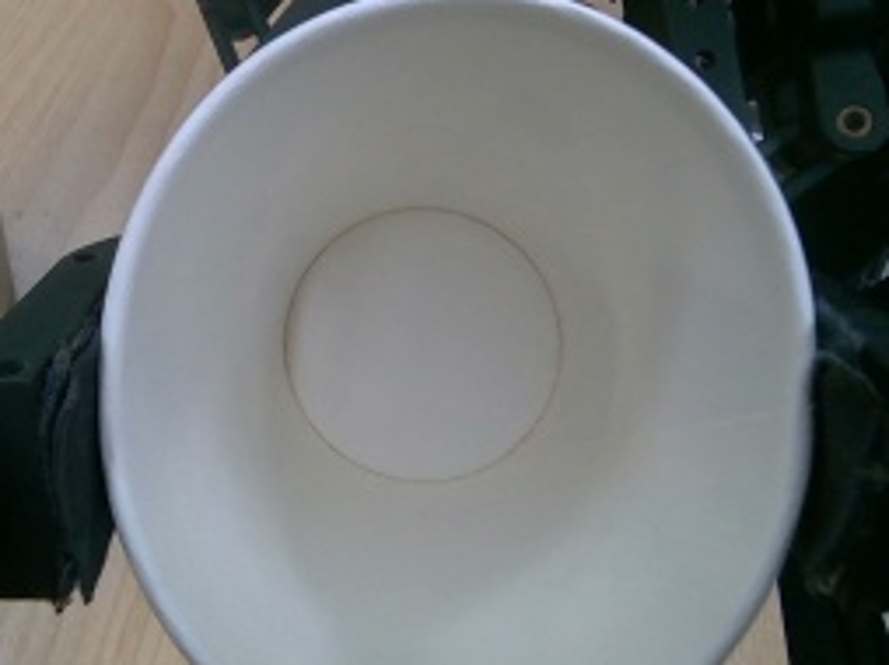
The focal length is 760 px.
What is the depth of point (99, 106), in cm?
26.8
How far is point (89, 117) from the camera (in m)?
0.264
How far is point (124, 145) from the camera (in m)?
0.261
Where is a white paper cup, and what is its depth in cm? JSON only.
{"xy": [460, 320], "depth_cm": 11.0}
